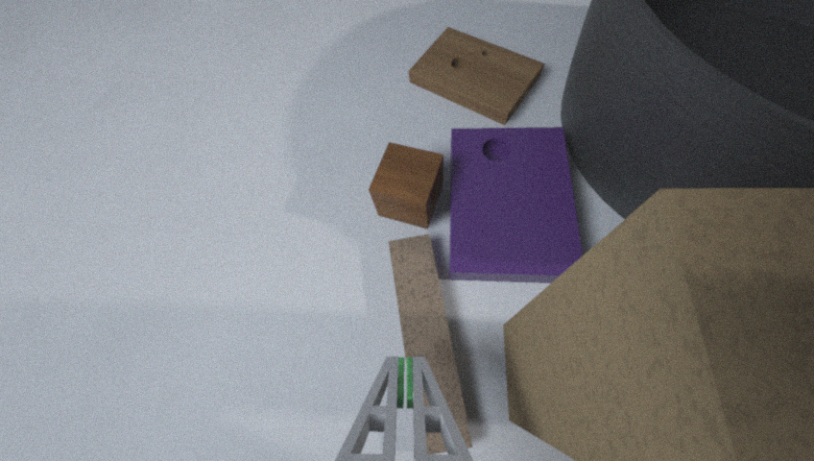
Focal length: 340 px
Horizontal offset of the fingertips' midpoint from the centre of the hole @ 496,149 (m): 0.116
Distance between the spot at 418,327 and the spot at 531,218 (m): 0.075
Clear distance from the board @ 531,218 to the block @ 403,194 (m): 0.004
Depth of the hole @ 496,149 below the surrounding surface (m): 0.007
